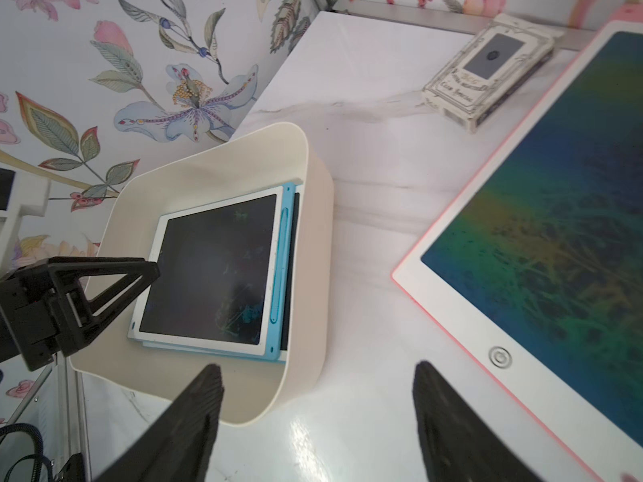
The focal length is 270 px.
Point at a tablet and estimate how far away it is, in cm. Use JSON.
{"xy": [218, 252], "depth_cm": 36.0}
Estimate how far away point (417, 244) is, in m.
0.243
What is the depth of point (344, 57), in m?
0.379
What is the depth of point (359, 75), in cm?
35.3
